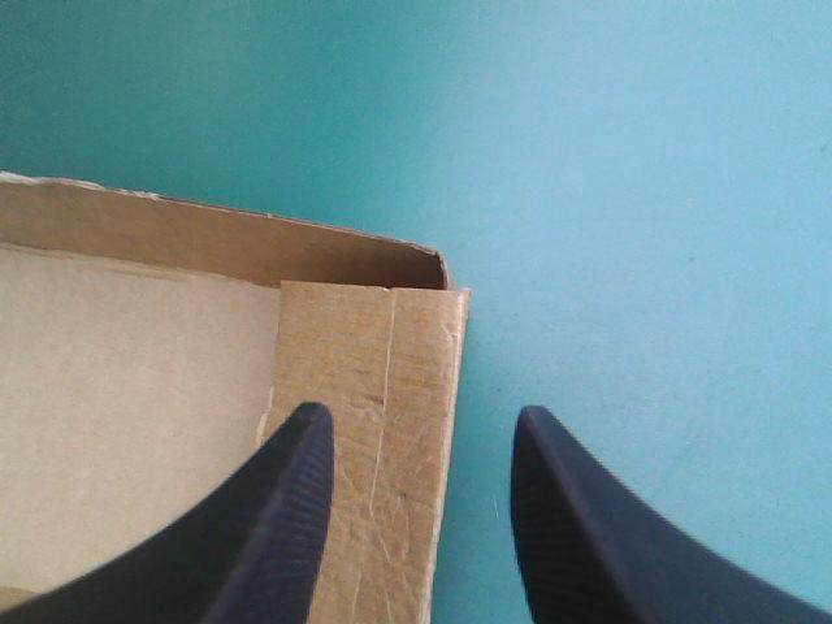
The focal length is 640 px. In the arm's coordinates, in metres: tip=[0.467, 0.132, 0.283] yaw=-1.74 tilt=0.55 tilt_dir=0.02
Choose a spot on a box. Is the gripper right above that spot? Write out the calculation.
Box: at (169, 325)
Spot straight below the gripper: (460, 419)
Error right in the image ~ -0.156 m
Error up in the image ~ 0.045 m
Image right, in the arm's axes = (cos(yaw), sin(yaw)) = (cos(-1.74), sin(-1.74)) = (-0.168, -0.986)
Image up, in the arm's axes = (-sin(yaw), cos(yaw)) = (0.986, -0.168)
Move = error right * image right + error up * image up = -0.156 * (-0.168, -0.986) + 0.045 * (0.986, -0.168) = (0.071, 0.146) m
Target = tip + move = (0.467, 0.132) + (0.071, 0.146) = (0.538, 0.278) m
Distance to move = sqrt(0.071**2 + 0.146**2) = 0.162 m
Lined up (within 0.02 m)? 0.162 >= 0.02, so no
